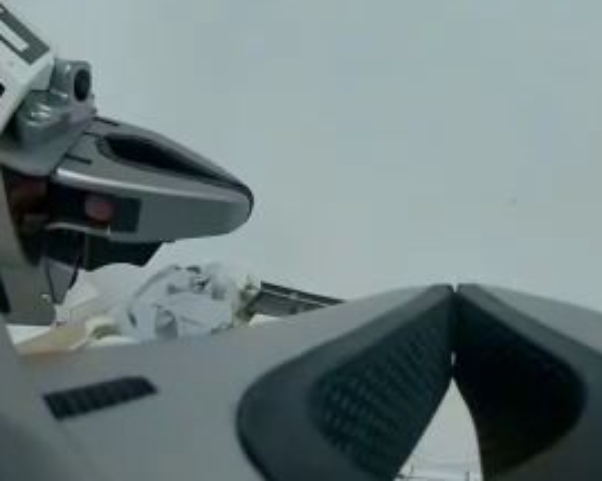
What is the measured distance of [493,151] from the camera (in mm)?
738

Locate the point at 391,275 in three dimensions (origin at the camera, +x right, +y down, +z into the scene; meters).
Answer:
(0.237, 0.101, 0.938)

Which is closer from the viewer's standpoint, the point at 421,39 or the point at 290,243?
the point at 421,39

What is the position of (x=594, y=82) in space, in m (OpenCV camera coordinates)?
(0.720, -0.367, 0.568)

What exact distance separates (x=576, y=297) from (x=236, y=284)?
3.023 ft

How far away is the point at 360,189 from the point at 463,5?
583mm

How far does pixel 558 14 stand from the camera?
0.559m

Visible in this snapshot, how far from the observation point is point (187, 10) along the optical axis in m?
1.058

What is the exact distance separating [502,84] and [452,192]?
317 mm

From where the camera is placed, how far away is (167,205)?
0.171 meters

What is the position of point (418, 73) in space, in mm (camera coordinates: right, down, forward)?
(283, -426, 770)

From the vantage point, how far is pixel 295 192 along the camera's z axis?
1003mm

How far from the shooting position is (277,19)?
915 millimetres

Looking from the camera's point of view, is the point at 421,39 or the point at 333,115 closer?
the point at 421,39

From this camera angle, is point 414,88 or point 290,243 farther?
point 290,243

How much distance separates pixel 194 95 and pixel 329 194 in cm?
55.8

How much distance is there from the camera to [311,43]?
2.902ft

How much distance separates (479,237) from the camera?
80.9 cm

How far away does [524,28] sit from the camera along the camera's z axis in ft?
2.010

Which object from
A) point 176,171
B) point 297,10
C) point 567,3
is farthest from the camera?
point 297,10

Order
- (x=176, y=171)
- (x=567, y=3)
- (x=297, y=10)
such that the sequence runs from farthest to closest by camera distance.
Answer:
(x=297, y=10) → (x=567, y=3) → (x=176, y=171)

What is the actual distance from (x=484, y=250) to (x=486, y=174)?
0.205 meters

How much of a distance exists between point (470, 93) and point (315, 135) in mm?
444
